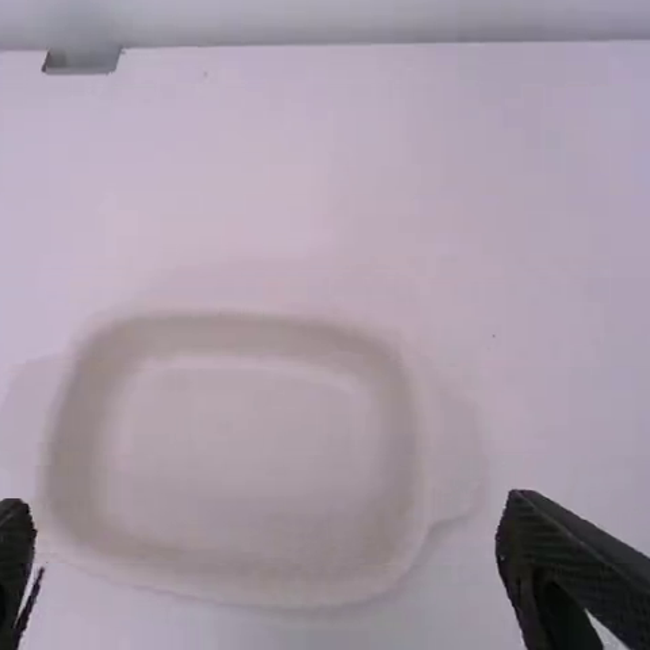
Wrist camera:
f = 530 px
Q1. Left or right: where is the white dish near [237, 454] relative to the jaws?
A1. The answer is left.

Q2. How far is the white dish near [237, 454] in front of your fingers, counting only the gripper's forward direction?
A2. 16.3cm.

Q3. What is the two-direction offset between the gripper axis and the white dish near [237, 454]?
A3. Move the gripper 1.6cm to the left and 11.5cm down.

